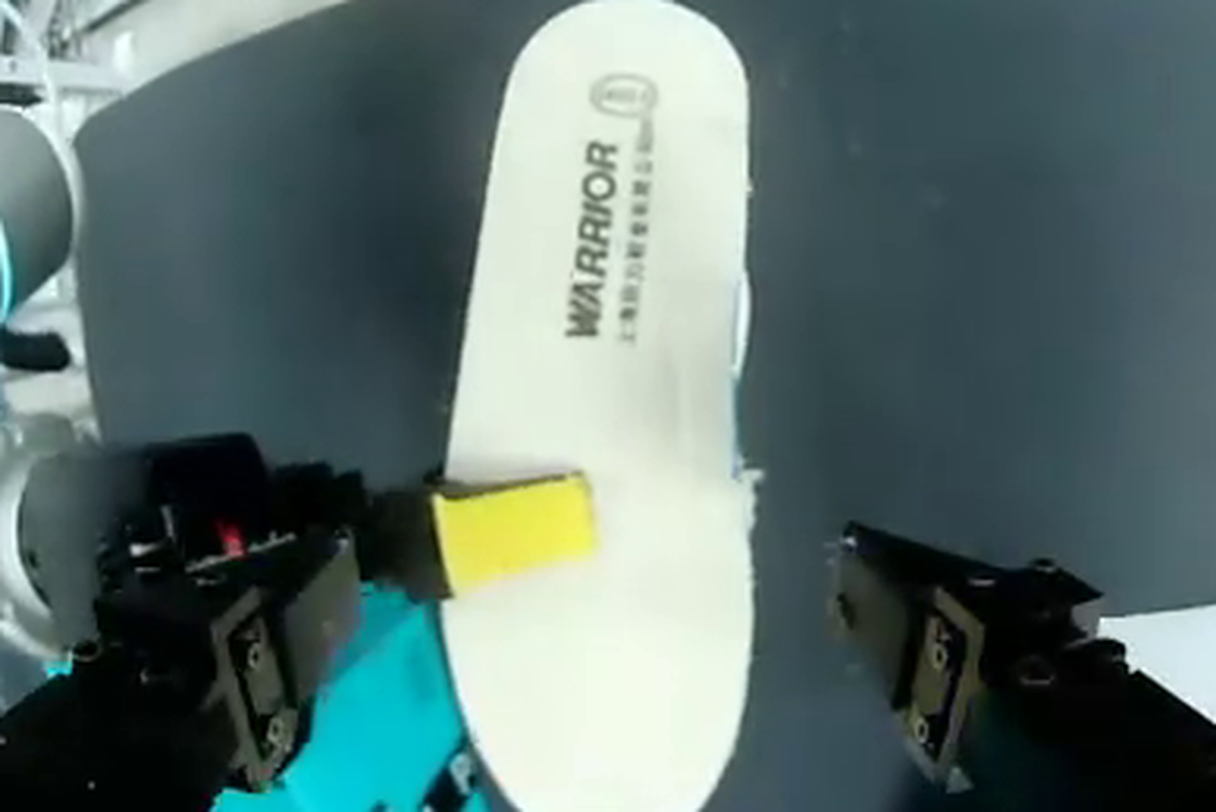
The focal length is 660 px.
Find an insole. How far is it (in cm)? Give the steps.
Location: (597, 666)
Edge pixels: (452, 421), (731, 421)
Size in the image = 731 - 452 = 279 px
Real size ≈ 7.1 cm
Distance from the camera = focal length * real size / size in the image = 660 * 7.1 / 279 = 16.8 cm
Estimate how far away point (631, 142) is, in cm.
16.6
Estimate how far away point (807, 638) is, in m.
0.316
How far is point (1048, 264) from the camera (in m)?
0.253
